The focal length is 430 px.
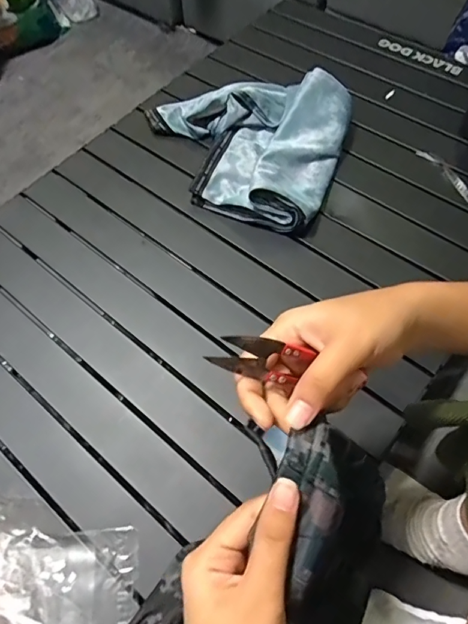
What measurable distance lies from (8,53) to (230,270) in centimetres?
149.5

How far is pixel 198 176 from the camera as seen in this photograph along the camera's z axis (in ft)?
1.92

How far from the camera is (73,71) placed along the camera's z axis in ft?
4.92

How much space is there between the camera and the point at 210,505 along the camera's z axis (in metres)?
0.42

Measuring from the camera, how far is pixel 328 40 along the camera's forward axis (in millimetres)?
778

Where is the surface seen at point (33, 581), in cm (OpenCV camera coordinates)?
(-17.9, 24.1, 38.9)

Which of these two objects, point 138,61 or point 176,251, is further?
point 138,61

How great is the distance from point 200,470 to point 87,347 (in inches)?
7.69

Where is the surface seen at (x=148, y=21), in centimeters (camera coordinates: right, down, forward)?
(-30.1, -102.0, 152.8)

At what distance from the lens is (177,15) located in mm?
1476

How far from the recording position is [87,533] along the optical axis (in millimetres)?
411

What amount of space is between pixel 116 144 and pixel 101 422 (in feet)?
1.42

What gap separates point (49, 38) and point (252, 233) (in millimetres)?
1478

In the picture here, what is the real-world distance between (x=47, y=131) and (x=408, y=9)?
1.04 m

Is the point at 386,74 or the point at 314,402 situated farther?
the point at 386,74

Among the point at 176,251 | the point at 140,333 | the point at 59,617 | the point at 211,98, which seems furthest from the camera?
the point at 211,98

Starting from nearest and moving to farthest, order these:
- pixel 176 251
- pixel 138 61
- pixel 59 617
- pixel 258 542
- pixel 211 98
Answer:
1. pixel 258 542
2. pixel 59 617
3. pixel 176 251
4. pixel 211 98
5. pixel 138 61

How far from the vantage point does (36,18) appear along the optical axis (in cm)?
147.1

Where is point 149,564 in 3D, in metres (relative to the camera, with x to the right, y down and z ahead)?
(-0.077, 0.230, 0.395)

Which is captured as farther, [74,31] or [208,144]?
[74,31]

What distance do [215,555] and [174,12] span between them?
170.5cm

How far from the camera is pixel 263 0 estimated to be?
1185mm

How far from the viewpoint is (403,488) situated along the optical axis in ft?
1.62
